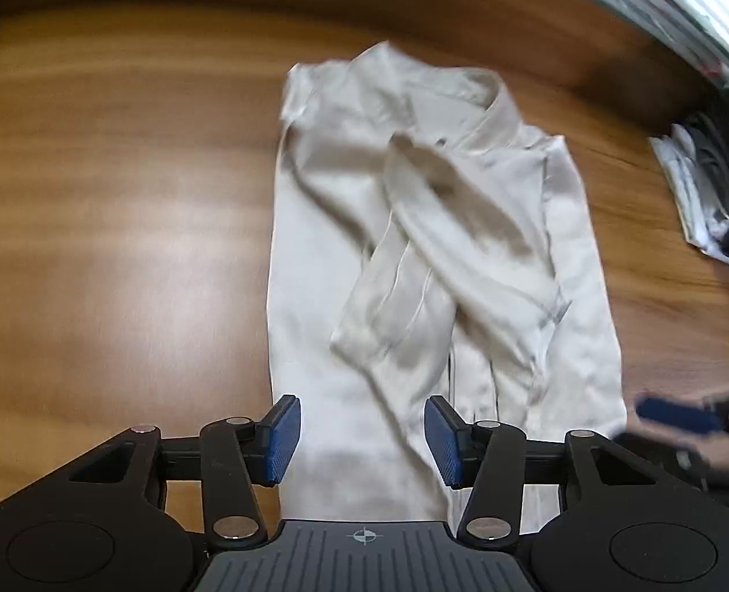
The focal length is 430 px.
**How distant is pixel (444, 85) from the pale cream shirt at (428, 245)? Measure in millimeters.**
Roughly 180 millimeters.

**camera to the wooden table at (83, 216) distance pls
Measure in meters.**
About 0.230 meters.

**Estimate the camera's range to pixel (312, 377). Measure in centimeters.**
It's roughly 23.7 centimeters from the lens.

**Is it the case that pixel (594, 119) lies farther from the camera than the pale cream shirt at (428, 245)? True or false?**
true

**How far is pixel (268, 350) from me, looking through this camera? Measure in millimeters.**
Pixel (268, 350) sits about 240 millimeters away.

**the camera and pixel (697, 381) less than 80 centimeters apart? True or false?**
true

